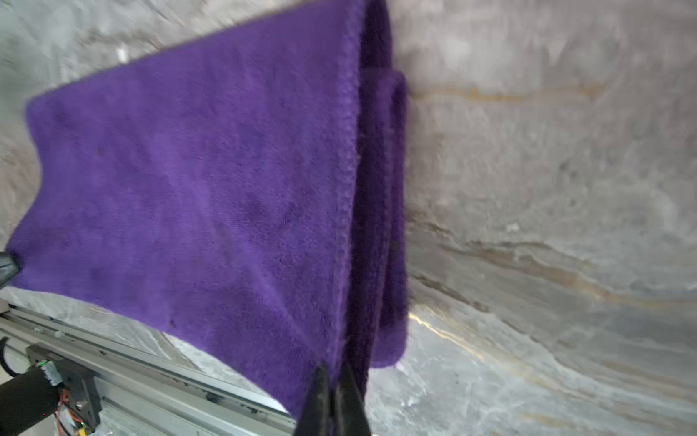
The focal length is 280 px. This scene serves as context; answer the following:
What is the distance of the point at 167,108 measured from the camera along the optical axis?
0.520 ft

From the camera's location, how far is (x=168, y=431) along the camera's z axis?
262 millimetres

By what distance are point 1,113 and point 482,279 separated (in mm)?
492

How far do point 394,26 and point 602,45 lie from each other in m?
0.066

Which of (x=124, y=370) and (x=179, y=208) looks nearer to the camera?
(x=179, y=208)

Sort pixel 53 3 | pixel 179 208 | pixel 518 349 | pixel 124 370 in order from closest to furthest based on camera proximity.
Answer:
pixel 518 349, pixel 179 208, pixel 53 3, pixel 124 370

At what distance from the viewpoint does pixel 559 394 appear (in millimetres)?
112

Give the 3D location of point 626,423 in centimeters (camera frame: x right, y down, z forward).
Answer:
(9.8, 6.8, 10.5)

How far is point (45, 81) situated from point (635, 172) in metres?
0.396

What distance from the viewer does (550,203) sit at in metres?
0.102

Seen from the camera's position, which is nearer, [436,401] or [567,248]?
[567,248]

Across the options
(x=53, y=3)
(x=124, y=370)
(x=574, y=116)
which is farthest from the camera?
(x=124, y=370)

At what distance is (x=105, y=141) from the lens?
0.633 ft

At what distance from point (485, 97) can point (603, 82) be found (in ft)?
0.105

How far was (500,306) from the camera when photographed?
11.5cm

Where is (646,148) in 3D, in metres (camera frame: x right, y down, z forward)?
(0.089, -0.019, 0.089)

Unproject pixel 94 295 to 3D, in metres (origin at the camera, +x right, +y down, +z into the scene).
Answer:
(-0.198, 0.057, 0.205)

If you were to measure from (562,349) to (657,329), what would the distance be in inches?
1.05

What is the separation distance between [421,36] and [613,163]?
0.246 ft

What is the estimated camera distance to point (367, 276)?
11.3 cm

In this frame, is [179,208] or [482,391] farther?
[179,208]

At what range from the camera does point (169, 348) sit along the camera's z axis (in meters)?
0.226

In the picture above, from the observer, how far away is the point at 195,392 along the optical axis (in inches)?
9.43
